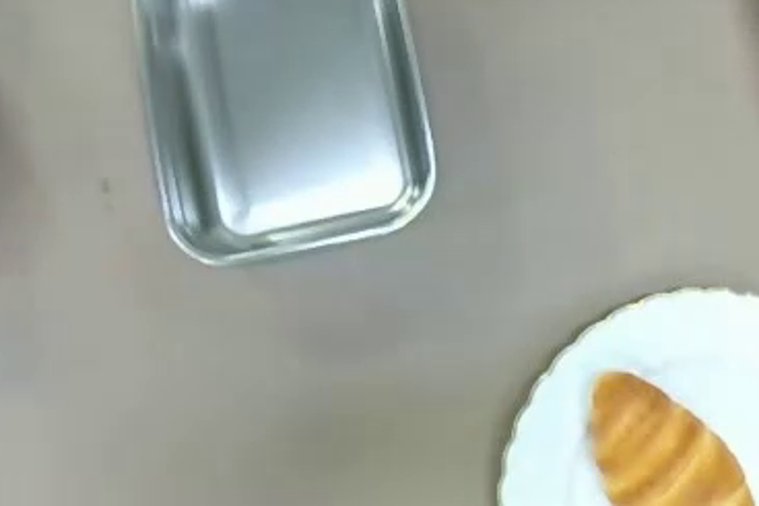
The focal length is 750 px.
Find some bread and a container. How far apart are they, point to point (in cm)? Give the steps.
Bread: at (669, 469), depth ≈ 35.8 cm
Container: at (283, 65), depth ≈ 37.2 cm
Difference in the image plane ≈ 28.9 cm
Depth difference = 37.2 − 35.8 = 1.4 cm
Distance = √(difference in the image plane² + depth difference²) = √(28.9² + 1.4²) = 28.9 cm
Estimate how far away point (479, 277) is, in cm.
39.0
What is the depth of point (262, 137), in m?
0.38
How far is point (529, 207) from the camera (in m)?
0.39
